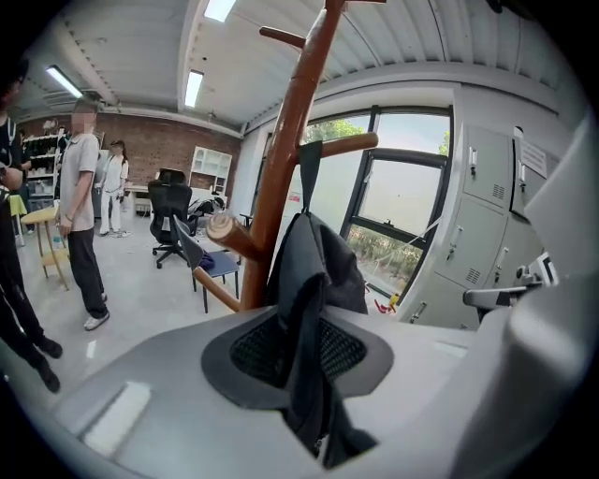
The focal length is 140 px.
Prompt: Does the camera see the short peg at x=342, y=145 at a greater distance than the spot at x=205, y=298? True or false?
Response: false

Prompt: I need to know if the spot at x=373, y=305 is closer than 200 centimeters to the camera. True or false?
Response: true

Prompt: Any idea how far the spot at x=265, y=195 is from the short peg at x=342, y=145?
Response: about 9.2 centimeters

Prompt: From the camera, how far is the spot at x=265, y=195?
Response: about 12.9 centimeters

